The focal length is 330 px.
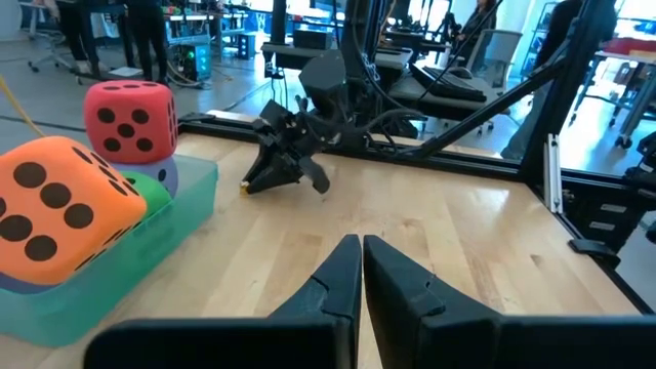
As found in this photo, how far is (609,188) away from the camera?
66.1 centimetres

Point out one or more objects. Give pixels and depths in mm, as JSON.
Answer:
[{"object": "tabletop", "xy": [246, 236], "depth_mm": 424}]

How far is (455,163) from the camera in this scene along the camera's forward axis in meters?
0.69

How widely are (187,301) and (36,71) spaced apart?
517.5 cm

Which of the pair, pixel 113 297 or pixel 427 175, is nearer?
pixel 113 297

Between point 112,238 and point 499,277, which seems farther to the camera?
point 499,277

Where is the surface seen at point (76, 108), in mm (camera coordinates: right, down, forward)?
(-2328, -733, 3006)

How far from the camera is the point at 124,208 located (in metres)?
0.25

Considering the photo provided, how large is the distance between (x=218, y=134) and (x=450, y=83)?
2.438 feet

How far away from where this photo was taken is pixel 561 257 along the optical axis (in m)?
0.46

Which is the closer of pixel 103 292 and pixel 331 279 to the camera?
pixel 331 279

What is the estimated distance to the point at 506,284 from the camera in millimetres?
399

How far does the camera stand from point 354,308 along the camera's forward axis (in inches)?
2.52

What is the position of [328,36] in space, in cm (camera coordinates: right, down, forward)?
(-0.6, -48.6, 105.8)

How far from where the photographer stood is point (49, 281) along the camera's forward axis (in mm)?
232

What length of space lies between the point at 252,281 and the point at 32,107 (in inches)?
145.80

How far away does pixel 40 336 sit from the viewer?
0.26m

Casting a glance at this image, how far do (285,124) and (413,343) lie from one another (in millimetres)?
444
